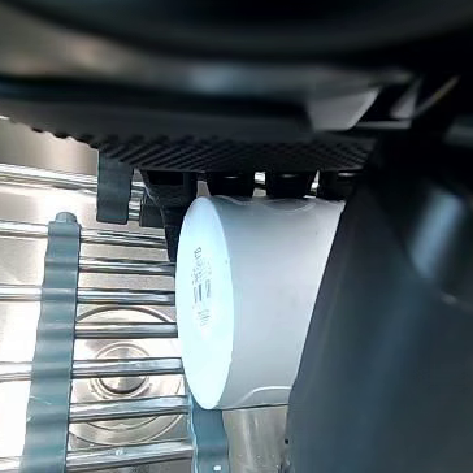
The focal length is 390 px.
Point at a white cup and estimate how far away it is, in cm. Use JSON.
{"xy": [251, 254], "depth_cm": 9.3}
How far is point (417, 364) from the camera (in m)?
0.045
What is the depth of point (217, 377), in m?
0.102
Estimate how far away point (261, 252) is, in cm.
9.4
